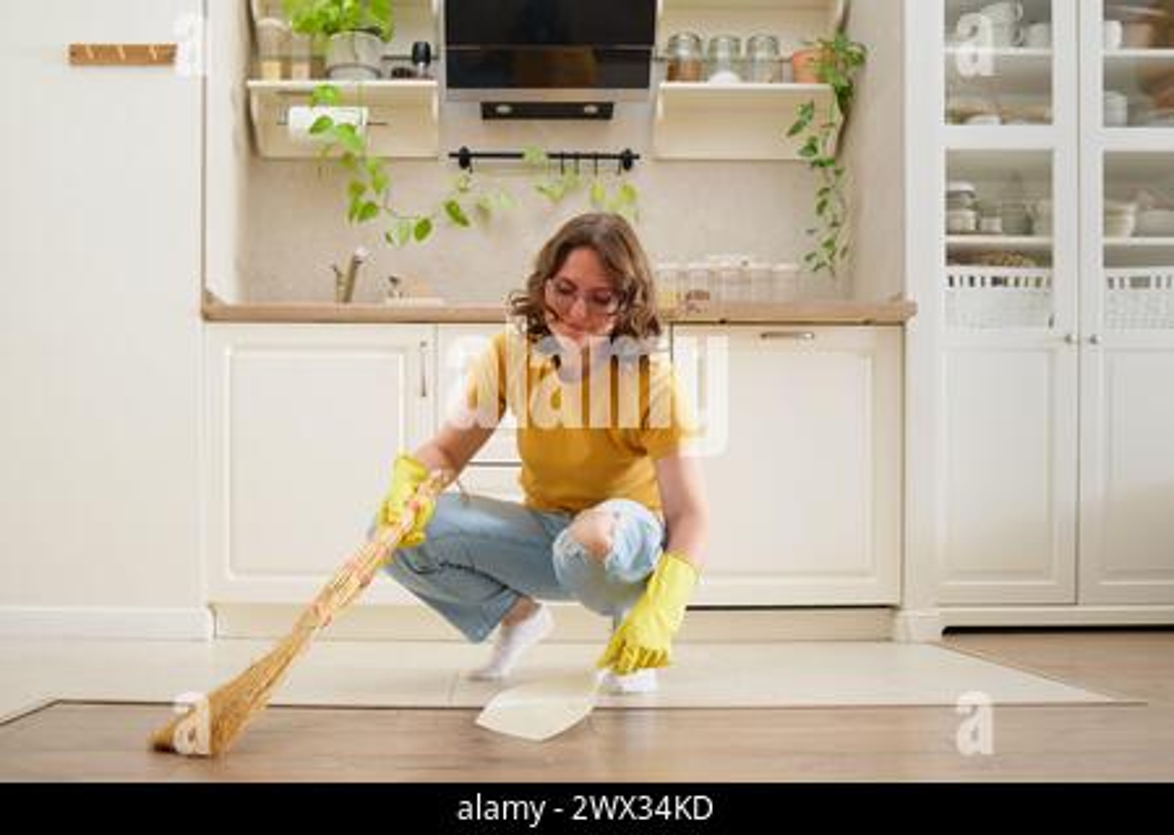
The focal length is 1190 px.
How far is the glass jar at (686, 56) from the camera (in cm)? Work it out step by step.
Opposite edges: (684, 32), (684, 81)
Real span ≈ 13.8 cm
Span in the image = 81 - 32 = 49 px
Distance = focal length × real span / span in the image = 1190 × 13.8 / 49 = 335.1 cm
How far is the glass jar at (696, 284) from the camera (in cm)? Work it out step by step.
Opposite edges: (696, 261), (696, 303)
Real span ≈ 11.2 cm
Span in the image = 303 - 261 = 42 px
Distance = focal length × real span / span in the image = 1190 × 11.2 / 42 = 317.3 cm
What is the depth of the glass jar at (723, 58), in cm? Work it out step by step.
Opposite edges: (723, 33), (723, 83)
Real span ≈ 13.9 cm
Span in the image = 83 - 33 = 50 px
Distance = focal length × real span / span in the image = 1190 × 13.9 / 50 = 330.8 cm
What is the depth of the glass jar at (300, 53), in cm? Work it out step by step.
Opposite edges: (301, 34), (301, 79)
Real span ≈ 12.3 cm
Span in the image = 79 - 34 = 45 px
Distance = focal length × real span / span in the image = 1190 × 12.3 / 45 = 325.3 cm
